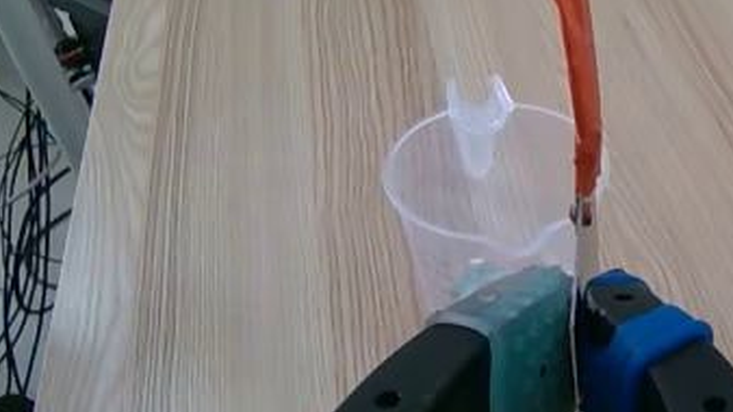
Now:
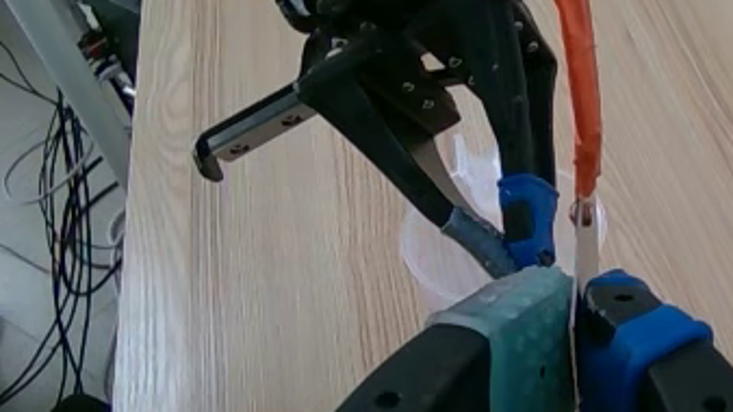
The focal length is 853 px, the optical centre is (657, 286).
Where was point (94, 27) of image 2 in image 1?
[70, 35]
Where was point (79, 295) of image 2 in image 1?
[30, 312]
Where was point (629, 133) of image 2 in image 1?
[629, 112]
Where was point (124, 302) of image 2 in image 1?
[68, 259]
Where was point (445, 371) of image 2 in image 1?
on the gripper
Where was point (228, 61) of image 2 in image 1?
[206, 29]
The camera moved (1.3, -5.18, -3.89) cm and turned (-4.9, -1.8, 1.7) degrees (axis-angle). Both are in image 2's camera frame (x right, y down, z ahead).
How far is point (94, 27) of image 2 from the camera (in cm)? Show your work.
Match in image 1: (70, 35)
Lens distortion: too large to triangulate
Depth ≈ 113.6 cm
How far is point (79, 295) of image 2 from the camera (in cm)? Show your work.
Match in image 1: (30, 312)
Lens distortion: too large to triangulate
Depth ≈ 122.5 cm
